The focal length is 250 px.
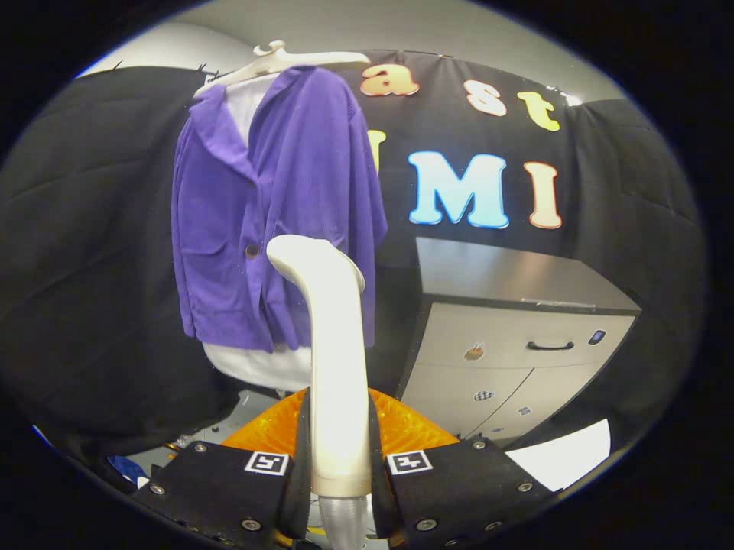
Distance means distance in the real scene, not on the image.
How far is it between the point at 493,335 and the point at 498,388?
18.3 cm

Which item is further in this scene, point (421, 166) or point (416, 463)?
point (421, 166)

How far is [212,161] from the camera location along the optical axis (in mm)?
317

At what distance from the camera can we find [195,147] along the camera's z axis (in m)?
0.312

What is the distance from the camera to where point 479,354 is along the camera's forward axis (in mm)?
382

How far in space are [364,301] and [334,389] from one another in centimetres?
29.7

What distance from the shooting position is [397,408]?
0.110 m

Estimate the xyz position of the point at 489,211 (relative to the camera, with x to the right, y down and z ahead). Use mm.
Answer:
(435, -257, 781)

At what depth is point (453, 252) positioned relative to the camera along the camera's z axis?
522 mm

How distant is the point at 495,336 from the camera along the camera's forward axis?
360 mm

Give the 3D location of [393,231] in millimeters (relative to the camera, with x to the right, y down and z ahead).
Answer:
(93, -173, 848)

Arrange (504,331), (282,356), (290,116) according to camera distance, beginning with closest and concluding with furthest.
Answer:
(290,116)
(504,331)
(282,356)

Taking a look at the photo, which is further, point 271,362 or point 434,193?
point 434,193

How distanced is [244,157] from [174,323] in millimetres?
866

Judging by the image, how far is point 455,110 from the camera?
0.699 m

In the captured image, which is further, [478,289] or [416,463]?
[478,289]

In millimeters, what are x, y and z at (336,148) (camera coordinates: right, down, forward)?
(-39, -210, 318)

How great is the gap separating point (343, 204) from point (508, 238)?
70.6cm

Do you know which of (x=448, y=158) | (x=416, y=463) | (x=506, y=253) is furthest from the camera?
(x=448, y=158)

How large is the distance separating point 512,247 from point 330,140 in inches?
30.10

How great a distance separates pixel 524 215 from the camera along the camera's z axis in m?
0.762

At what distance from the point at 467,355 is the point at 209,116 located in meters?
0.655

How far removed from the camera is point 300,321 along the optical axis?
39.4cm
